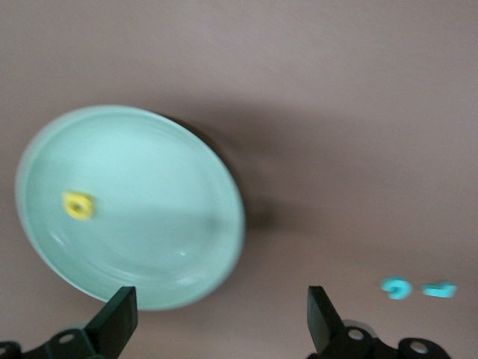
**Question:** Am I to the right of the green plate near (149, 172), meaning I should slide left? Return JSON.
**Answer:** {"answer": true}

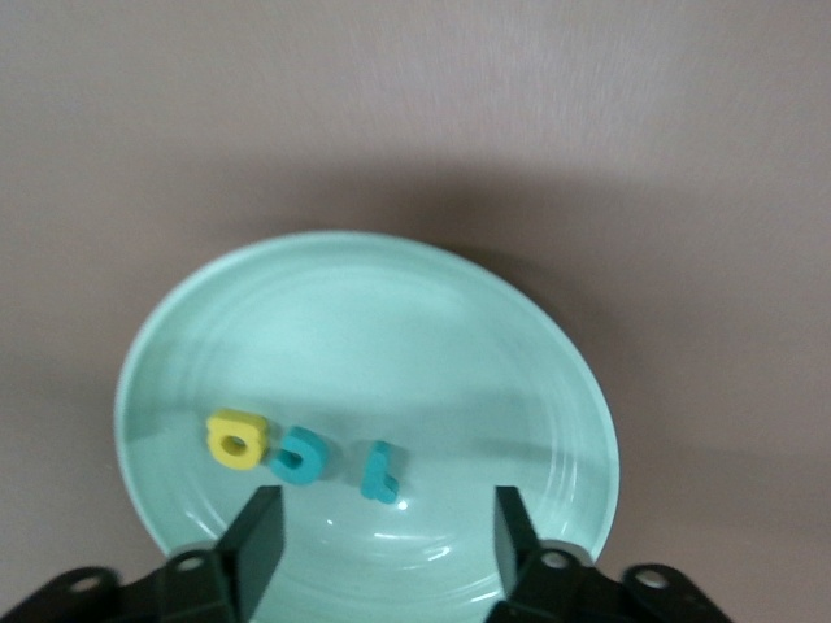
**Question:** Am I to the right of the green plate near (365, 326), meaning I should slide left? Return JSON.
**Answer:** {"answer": true}

